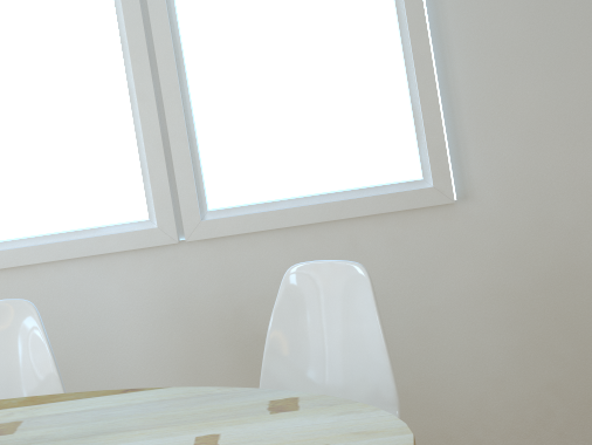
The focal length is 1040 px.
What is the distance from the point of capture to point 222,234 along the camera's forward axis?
360 cm

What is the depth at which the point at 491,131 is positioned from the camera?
3602mm

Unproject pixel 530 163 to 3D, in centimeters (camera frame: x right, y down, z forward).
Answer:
(79, -21, 362)

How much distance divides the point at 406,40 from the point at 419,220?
0.62m

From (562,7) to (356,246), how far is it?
107cm

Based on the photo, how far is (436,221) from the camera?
365 centimetres

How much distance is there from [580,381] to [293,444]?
6.38 feet

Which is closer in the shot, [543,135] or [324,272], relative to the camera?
[324,272]

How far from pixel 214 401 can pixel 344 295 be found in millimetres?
613

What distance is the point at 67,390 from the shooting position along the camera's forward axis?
373 centimetres

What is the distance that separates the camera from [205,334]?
12.1ft

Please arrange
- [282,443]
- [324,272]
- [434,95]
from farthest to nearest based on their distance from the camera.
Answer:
[434,95] → [324,272] → [282,443]

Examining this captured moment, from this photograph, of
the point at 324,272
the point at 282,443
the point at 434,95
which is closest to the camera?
the point at 282,443

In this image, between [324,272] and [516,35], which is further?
[516,35]

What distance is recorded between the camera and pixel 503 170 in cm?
362

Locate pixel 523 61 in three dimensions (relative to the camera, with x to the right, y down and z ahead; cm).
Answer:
(77, -55, 357)

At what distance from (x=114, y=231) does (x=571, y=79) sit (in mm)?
1648

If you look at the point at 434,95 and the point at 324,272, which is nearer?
the point at 324,272

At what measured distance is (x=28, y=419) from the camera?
95.3 inches

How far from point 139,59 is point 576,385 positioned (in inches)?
73.1

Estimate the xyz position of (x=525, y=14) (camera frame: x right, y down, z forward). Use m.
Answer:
(0.78, -0.70, 3.55)

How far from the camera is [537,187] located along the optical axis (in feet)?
11.9

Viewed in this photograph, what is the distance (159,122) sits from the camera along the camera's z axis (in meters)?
3.56
